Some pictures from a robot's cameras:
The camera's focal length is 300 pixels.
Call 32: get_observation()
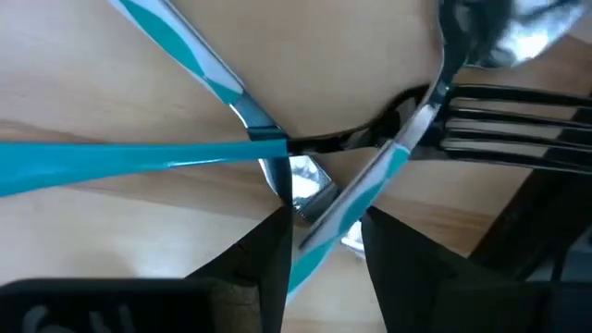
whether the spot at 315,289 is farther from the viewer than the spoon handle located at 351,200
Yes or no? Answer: yes
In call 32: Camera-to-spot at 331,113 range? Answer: about 8.9 cm
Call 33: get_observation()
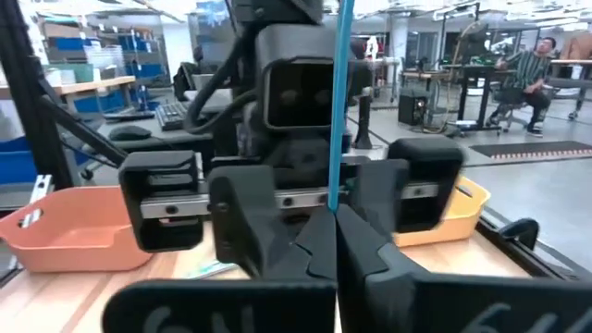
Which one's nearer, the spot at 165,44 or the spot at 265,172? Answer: the spot at 265,172
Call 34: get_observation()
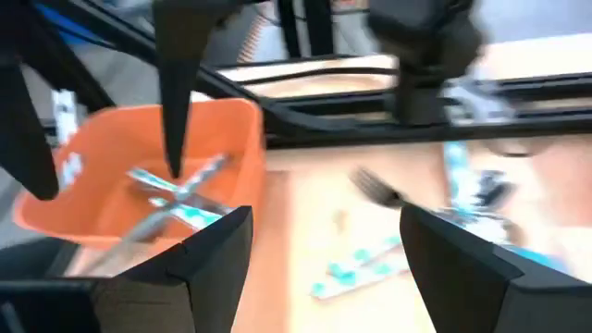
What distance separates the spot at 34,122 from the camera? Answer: about 11.2 cm
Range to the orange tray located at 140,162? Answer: about 34.5 cm
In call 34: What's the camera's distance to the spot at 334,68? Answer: about 37.2 cm
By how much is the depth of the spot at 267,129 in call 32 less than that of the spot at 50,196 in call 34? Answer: 2.8 cm
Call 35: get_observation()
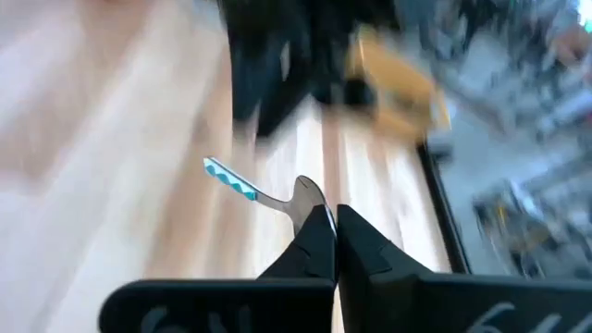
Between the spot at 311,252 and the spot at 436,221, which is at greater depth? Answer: the spot at 436,221
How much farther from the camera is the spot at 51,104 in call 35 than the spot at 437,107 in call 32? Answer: 18.1 cm
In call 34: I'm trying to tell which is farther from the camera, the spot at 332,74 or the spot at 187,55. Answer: the spot at 332,74
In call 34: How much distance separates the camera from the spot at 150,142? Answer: about 33.7 cm
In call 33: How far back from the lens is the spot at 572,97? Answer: about 423.3 cm
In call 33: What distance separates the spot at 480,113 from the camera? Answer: about 413.8 cm
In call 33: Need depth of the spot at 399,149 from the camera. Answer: about 17.2 cm
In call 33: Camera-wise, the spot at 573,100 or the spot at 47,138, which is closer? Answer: the spot at 47,138
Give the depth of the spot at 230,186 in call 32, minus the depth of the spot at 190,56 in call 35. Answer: -30.5 cm
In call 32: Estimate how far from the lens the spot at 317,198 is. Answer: about 10.2 cm
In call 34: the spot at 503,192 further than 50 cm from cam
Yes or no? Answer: no
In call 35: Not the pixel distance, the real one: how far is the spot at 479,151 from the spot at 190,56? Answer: about 337.7 cm
